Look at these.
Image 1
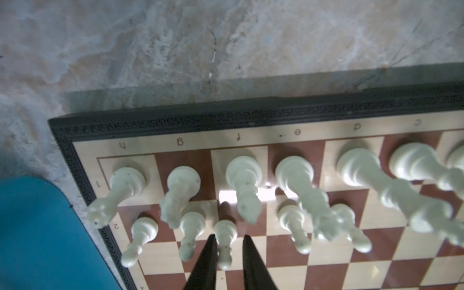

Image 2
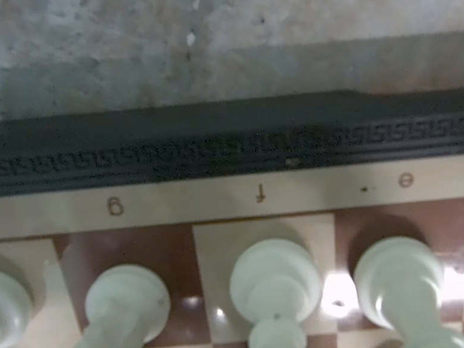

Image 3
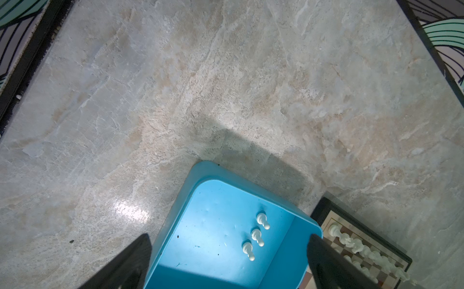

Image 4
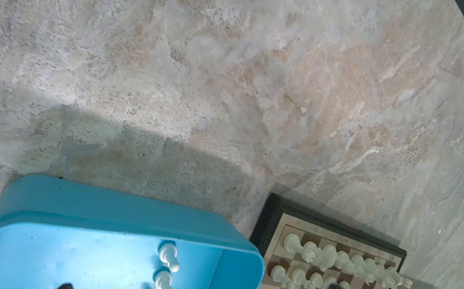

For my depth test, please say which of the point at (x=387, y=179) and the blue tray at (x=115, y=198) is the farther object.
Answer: The point at (x=387, y=179) is more distant.
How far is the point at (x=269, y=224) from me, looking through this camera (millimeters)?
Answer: Looks like 259 mm.
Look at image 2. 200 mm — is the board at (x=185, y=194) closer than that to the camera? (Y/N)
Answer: Y.
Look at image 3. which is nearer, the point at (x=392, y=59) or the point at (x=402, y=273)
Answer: Closer: the point at (x=392, y=59)
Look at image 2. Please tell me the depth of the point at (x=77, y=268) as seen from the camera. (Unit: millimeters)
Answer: Looks like 96 mm.
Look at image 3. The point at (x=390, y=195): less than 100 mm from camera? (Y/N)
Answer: N.
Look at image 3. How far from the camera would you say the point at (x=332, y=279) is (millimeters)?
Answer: Roughly 72 mm.
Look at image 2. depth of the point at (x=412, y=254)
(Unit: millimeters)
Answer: About 81 mm from the camera.
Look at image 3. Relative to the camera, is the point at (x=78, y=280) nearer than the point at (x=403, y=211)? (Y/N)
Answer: Y.
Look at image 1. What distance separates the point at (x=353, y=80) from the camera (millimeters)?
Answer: 90 mm from the camera.
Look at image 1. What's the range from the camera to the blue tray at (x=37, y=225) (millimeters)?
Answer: I'd say 100 mm.
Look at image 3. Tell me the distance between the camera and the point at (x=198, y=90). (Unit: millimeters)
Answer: 201 mm.
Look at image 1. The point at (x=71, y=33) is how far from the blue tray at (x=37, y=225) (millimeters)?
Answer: They're about 108 mm apart.
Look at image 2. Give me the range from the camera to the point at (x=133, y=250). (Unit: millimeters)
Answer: Roughly 93 mm from the viewpoint.
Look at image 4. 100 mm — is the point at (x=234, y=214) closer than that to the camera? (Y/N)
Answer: N.
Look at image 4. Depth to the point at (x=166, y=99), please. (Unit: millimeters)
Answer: About 195 mm from the camera.
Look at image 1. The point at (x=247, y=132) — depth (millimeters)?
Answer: Approximately 85 mm.
